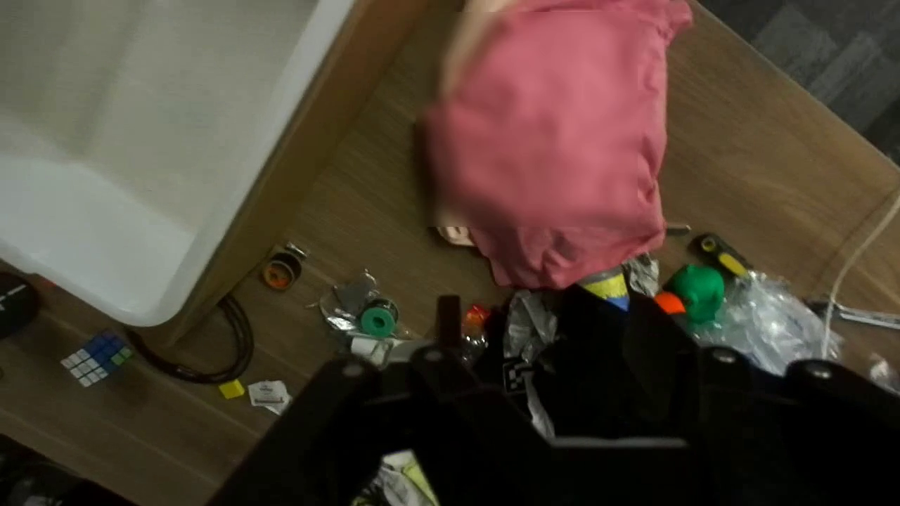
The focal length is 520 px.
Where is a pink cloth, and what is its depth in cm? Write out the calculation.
Position in the image: (555, 126)
Endpoints: (425, 144), (665, 144)
Size in pixels = 665 - 425 = 240 px
Actual size ≈ 27.9 cm
Distance = focal length × actual size / size in pixels = 520 × 27.9 / 240 = 60.5 cm
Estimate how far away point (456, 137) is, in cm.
60.3
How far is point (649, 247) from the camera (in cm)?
63.6
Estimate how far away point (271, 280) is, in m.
0.751
